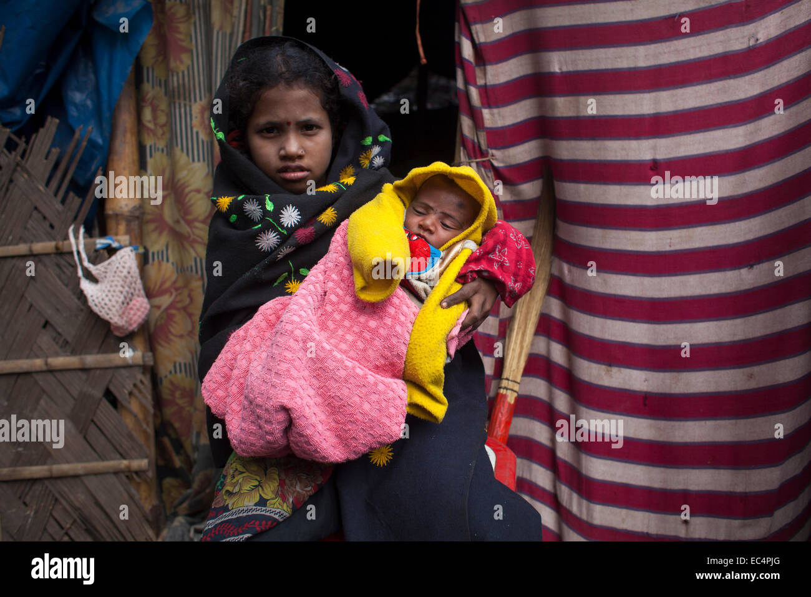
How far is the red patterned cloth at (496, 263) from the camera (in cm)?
139.1
